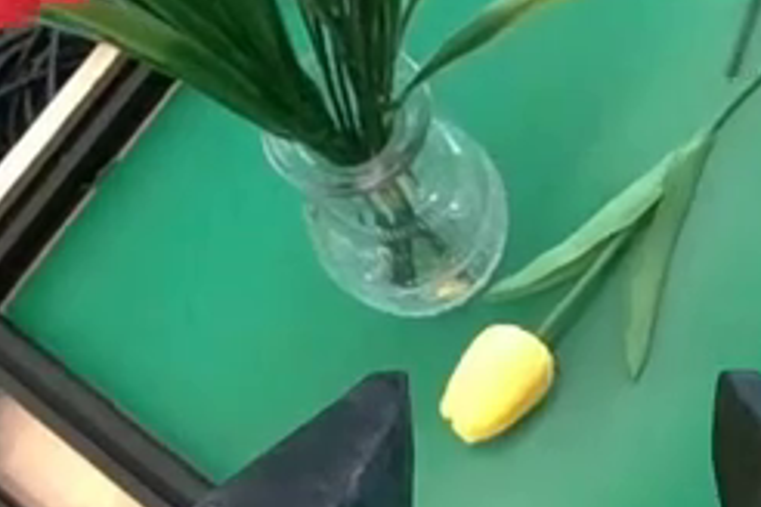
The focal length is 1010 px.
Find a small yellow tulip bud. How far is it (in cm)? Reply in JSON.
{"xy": [493, 384], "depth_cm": 36.1}
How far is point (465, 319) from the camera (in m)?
0.40
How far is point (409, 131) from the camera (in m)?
0.29
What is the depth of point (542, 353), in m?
0.37
